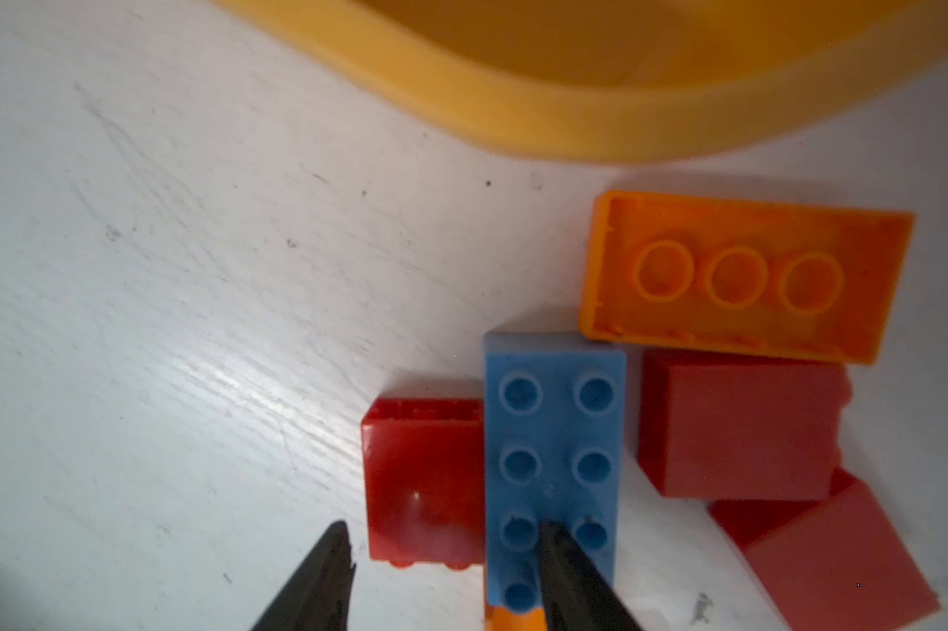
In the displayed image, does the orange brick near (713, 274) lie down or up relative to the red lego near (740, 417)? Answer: Up.
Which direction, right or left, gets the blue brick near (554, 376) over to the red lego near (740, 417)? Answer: Right.
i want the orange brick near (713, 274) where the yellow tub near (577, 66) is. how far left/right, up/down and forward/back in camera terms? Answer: Left by 3.1 centimetres; up by 4.6 centimetres; forward by 0.1 centimetres.
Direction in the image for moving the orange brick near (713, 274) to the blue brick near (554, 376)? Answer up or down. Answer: Down.
